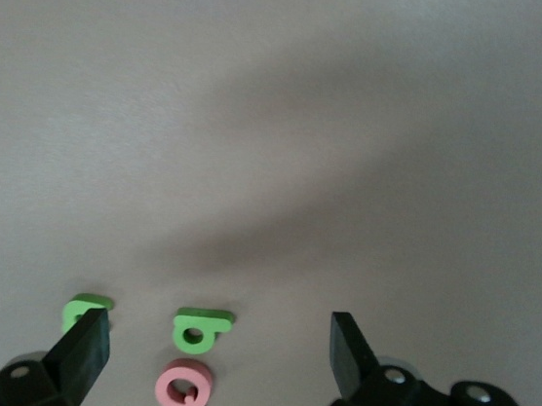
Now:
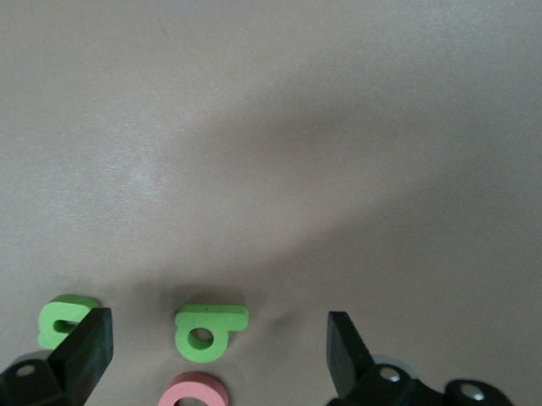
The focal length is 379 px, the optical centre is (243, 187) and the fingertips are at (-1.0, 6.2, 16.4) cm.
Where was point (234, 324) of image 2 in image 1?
[220, 327]
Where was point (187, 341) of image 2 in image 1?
[182, 337]
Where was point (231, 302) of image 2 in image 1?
[220, 308]
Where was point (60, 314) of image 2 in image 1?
[80, 310]
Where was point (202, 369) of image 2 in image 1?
[193, 357]
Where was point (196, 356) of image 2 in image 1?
[188, 349]
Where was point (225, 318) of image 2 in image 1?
[214, 322]
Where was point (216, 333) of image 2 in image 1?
[205, 333]
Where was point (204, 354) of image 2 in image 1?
[195, 348]
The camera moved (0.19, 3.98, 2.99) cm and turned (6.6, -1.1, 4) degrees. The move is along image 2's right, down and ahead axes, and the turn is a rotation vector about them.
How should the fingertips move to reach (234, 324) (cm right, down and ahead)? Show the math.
Same point in image 1: (220, 327)
Lens distortion: small
With the camera's turn undone = (220, 327) rotated by (-6.6, 1.1, -4) degrees = (238, 380)
Disparity in y = 380 - 324 = 56 px
Pixels from centre = 380 - 187 = 193 px
Depth = (focal length * move down - pixels from centre * move ahead) / disparity = (379 * 3.98 - 193 * 2.99) / 56 = (1508.42 - 577.07) / 56 = 931.35 / 56 = 16.6 cm
Right of the camera = (x - centre x) * depth / focal length = (234 - 243) * 16.6 / 379 = -0.4 cm
Down from the camera = (y - centre y) * depth / focal length = (324 - 187) * 16.6 / 379 = 6.0 cm
Offset = (right, down, depth) - fingertips = (-0.4, 6.0, 16.6) - (-1.0, 6.2, 16.4) = (0.6, -0.2, 0.2) cm
Between the fingers? yes
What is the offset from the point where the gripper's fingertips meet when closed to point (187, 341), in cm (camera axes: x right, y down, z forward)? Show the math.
Same point in image 1: (182, 337)
Lens distortion: small
With the camera's turn undone = (182, 337) rotated by (-6.6, 1.1, -4) degrees = (199, 394)
Disparity in y = 394 - 341 = 53 px
Pixels from centre = 394 - 187 = 207 px
Depth = (focal length * move down - pixels from centre * move ahead) / disparity = (379 * 3.98 - 207 * 2.99) / 53 = (1508.42 - 618.93) / 53 = 889.49 / 53 = 16.8 cm
Right of the camera = (x - centre x) * depth / focal length = (187 - 243) * 16.8 / 379 = -2.5 cm
Down from the camera = (y - centre y) * depth / focal length = (341 - 187) * 16.8 / 379 = 6.8 cm
Offset = (right, down, depth) - fingertips = (-2.5, 6.8, 16.8) - (-1.0, 6.2, 16.4) = (-1.5, 0.6, 0.4) cm
Between the fingers? yes
